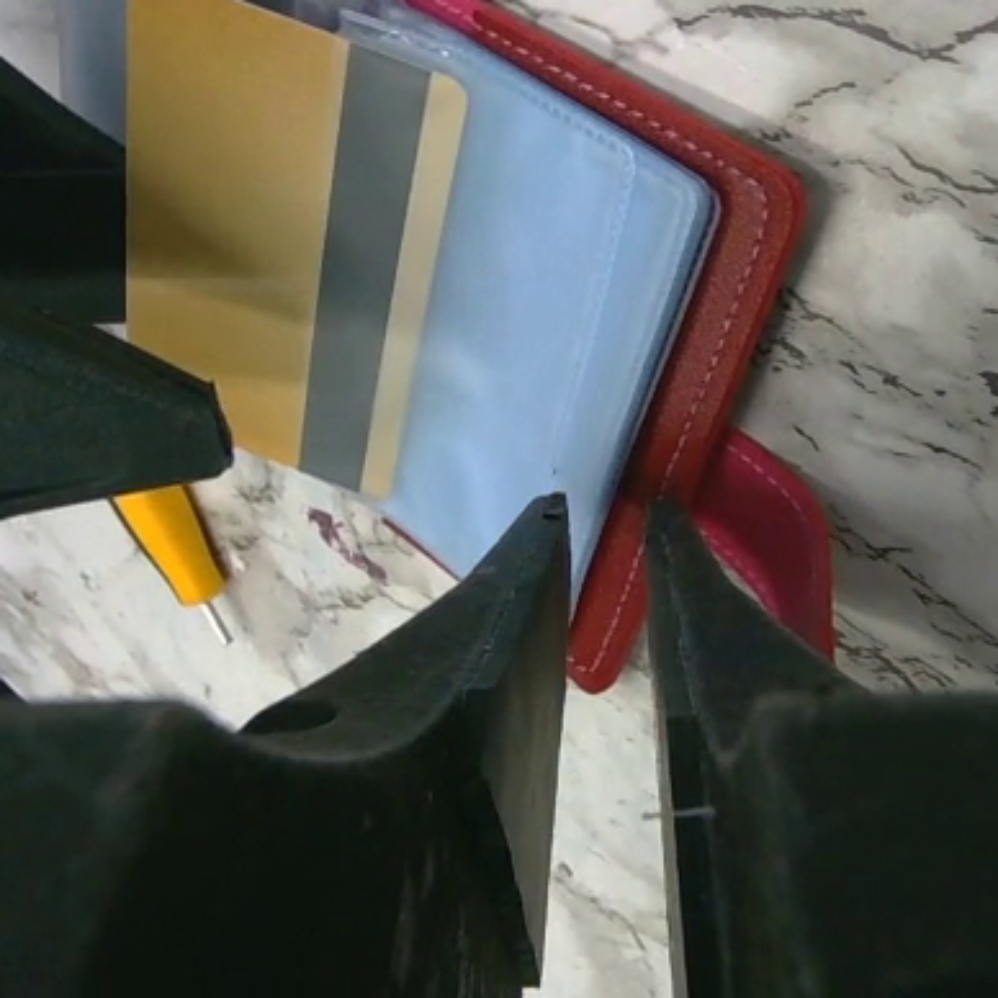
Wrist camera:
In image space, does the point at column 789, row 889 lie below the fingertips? yes
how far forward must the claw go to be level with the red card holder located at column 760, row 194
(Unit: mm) 20
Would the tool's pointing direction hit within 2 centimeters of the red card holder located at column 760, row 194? no
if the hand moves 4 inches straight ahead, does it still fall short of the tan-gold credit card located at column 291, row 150 no
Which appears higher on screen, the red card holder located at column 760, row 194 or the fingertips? the red card holder located at column 760, row 194
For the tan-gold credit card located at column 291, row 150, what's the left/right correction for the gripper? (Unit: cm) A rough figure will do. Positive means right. -5
